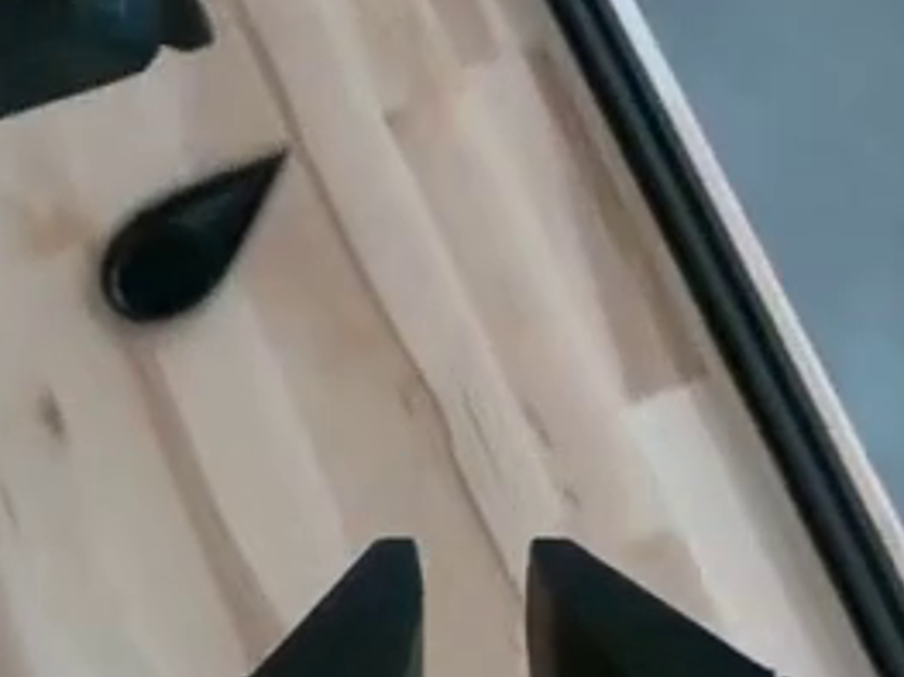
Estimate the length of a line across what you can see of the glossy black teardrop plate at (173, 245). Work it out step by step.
True span ≈ 4.0 cm
Opposite edges: (179, 195), (222, 281)
Span in pixels = sqrt((222 - 179)^2 + (281 - 195)^2) = 96 px
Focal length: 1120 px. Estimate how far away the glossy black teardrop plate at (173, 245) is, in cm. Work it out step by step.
Depth = focal length * true span / span in pixels = 1120 * 4.0 / 96 = 46.7 cm
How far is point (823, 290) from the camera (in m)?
1.47
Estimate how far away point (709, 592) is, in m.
0.47
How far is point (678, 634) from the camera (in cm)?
8.4
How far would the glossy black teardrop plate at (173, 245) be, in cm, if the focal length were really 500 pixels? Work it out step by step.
Depth = focal length * true span / span in pixels = 500 * 4.0 / 96 = 20.8 cm
